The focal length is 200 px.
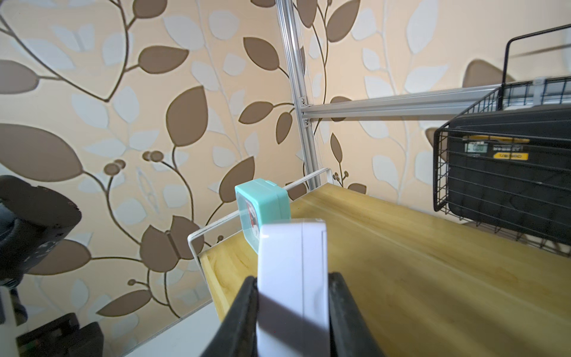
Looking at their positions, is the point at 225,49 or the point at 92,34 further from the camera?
the point at 225,49

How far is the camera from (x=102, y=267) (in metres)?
0.48

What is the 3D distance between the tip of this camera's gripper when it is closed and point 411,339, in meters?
0.08

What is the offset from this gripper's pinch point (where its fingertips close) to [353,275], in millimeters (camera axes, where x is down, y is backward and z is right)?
(23, -61, 49)

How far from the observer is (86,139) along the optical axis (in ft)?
1.40

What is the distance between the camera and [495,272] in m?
0.13

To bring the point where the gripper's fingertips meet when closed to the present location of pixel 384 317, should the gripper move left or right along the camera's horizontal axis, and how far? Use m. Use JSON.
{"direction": "right", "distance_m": 0.058}

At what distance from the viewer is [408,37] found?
0.34 meters

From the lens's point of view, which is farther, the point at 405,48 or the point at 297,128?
the point at 297,128

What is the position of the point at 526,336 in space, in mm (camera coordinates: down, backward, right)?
(77, -102, 120)

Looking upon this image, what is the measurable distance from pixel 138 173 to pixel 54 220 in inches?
13.25

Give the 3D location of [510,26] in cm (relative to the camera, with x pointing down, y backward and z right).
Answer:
(-16.7, -24.0, 26.5)

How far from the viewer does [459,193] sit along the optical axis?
188mm

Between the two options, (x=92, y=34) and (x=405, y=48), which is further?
(x=92, y=34)

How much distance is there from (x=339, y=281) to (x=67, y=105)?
59.8 cm

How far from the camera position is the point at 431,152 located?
359 millimetres

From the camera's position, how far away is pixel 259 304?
8.3cm

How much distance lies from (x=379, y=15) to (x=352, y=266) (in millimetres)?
417

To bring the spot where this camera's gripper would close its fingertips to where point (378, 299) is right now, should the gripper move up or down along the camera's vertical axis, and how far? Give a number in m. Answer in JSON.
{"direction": "down", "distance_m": 0.028}

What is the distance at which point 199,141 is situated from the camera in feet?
1.75

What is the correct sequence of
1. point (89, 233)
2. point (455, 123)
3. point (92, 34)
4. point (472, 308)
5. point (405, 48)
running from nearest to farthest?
point (472, 308)
point (455, 123)
point (405, 48)
point (92, 34)
point (89, 233)

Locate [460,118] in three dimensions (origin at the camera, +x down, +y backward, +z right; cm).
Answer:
(-4.7, -17.7, 15.1)

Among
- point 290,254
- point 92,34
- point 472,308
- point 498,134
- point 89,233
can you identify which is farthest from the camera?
point 89,233

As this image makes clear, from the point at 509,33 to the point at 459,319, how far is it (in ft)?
1.04

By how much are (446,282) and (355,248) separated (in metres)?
0.07

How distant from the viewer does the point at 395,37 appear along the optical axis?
35.6 centimetres

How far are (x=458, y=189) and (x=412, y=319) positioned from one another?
0.13 m
